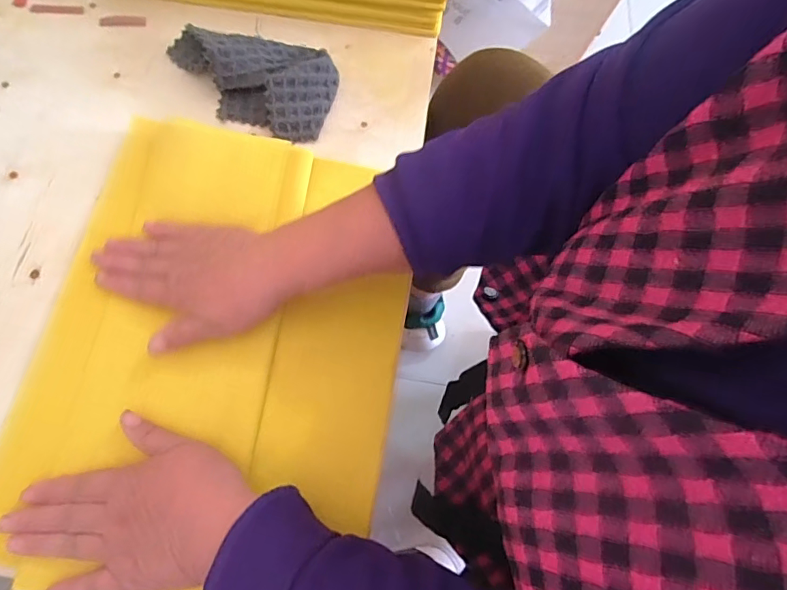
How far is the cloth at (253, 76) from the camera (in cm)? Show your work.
Opposite edges: (167, 54), (338, 88)
True span ≈ 16.8 cm
Span in pixels = √((338 − 167)² + (88 − 54)²) = 174 px
Focal length ≈ 480 px
Distance = focal length × true span ÷ span in pixels = 480 × 16.8 ÷ 174 = 46.3 cm
